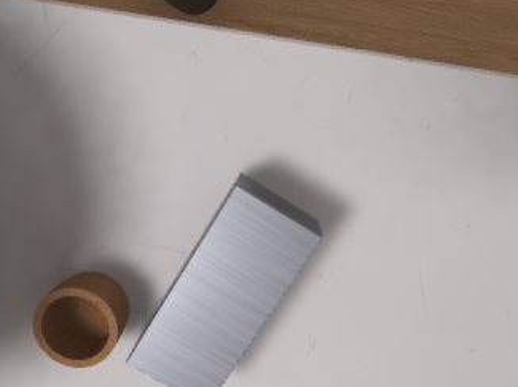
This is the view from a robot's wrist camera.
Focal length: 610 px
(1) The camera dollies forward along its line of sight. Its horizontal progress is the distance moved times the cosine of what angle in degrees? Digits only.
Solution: 79
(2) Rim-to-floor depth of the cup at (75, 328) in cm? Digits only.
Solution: 3
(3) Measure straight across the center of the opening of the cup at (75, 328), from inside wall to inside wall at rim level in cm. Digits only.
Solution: 4
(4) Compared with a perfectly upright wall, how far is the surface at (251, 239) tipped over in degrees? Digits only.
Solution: 90
